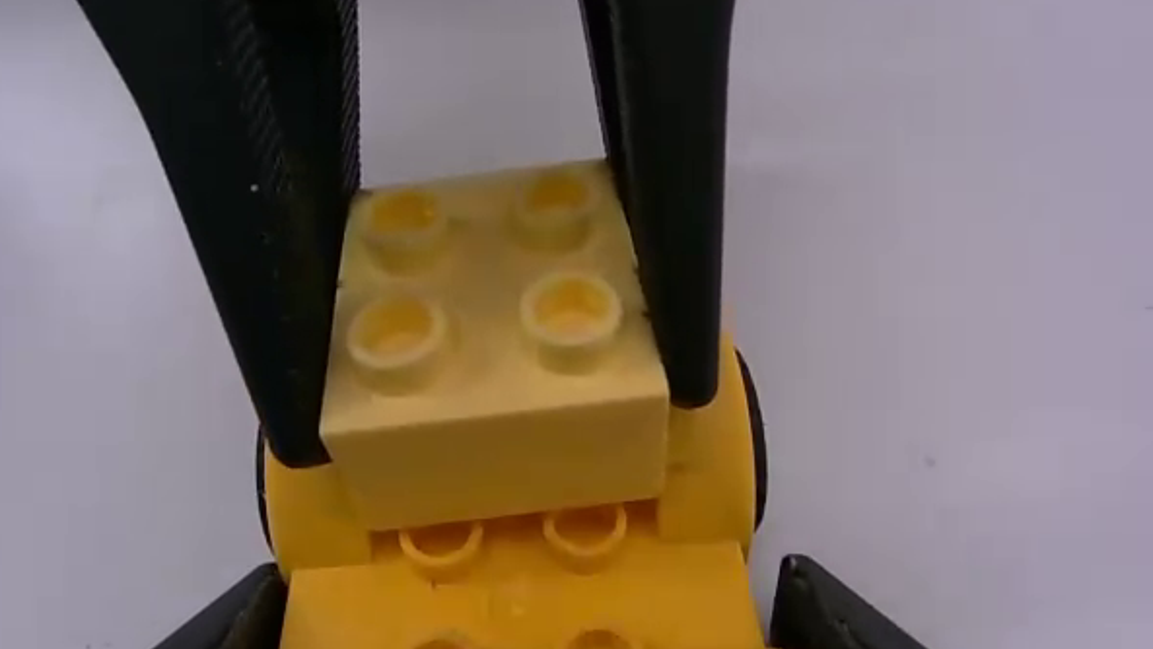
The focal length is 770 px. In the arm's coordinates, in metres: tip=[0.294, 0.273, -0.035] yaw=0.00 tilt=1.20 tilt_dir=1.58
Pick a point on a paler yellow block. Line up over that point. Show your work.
Paler yellow block: at (494, 389)
Where the gripper would land: (539, 604)
Error right in the image ≈ -0.003 m
Error up in the image ≈ 0.005 m
Image right, in the arm's axes = (cos(yaw), sin(yaw)) = (cos(0.00), sin(0.00)) = (1.000, 0.000)
Image up, in the arm's axes = (-sin(yaw), cos(yaw)) = (0.000, 1.000)
Move = error right × image right + error up × image up = -0.003 × (1.000, 0.000) + 0.005 × (0.000, 1.000) = (-0.003, 0.005) m
Target = tip + move = (0.294, 0.273) + (-0.003, 0.005) = (0.291, 0.278) m
Length of the move = √((-0.003)² + 0.005²) = 0.006 m
Lined up to begin with (within 0.02 m)? 0.006 < 0.02, so yes
